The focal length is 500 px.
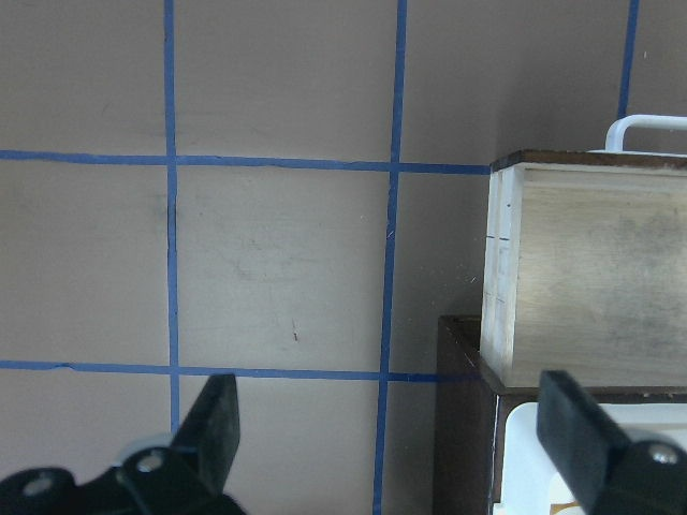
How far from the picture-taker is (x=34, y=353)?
566 mm

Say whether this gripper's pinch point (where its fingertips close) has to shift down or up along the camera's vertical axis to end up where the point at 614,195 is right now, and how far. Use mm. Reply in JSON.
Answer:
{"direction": "up", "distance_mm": 91}

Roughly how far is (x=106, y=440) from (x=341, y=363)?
28.9cm

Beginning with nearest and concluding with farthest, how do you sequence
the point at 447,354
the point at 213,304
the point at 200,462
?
the point at 200,462
the point at 447,354
the point at 213,304

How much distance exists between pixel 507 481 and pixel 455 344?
0.150 meters

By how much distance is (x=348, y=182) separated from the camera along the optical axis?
0.544 meters

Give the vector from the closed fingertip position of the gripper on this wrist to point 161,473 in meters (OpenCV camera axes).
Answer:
(-0.048, 0.003, -0.064)

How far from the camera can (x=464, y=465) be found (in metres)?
0.441

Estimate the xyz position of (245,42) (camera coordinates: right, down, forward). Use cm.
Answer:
(-11.1, -22.3, 52.2)

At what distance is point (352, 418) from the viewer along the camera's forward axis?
0.581 m

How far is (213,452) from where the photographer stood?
0.393 feet

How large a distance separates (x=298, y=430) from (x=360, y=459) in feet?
0.262

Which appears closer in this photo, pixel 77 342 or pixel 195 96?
pixel 195 96

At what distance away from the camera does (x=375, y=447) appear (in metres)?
0.587

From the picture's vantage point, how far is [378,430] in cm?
58.4

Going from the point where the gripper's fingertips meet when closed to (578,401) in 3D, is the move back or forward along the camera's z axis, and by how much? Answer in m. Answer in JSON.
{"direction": "back", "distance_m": 0.038}

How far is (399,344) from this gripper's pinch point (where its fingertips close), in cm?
41.7

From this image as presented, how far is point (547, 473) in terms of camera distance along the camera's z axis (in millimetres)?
338

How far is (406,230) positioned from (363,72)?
0.568 feet

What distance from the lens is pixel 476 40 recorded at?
1.719 ft

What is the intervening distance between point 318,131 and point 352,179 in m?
0.063

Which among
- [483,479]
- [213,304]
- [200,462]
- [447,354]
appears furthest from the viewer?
[213,304]

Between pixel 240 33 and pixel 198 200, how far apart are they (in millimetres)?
179

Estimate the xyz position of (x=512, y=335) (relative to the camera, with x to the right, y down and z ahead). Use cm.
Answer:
(12.4, 6.1, 38.9)

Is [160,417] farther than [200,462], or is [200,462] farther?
[160,417]

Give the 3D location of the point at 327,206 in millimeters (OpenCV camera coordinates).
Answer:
(-26, -54, 547)

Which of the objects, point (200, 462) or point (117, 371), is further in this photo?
point (117, 371)
